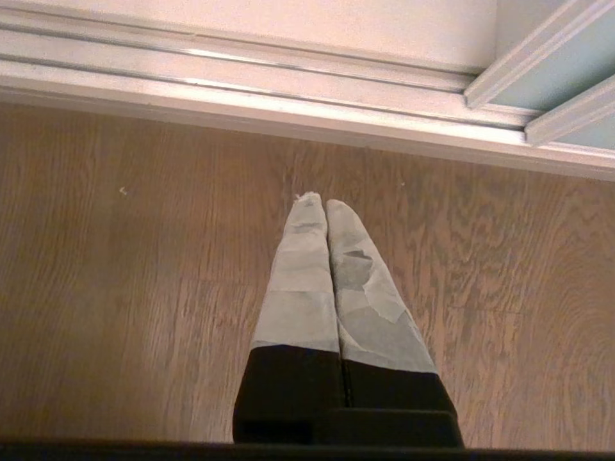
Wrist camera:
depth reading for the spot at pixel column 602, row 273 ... 654 millimeters.
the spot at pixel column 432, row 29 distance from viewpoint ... 564 millimeters.
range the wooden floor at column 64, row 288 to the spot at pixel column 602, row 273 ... 794 millimeters.
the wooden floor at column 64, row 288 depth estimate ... 548 millimeters.
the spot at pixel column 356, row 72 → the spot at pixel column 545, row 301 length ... 439 millimeters.
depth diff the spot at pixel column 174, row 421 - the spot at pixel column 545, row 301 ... -88 millimeters.
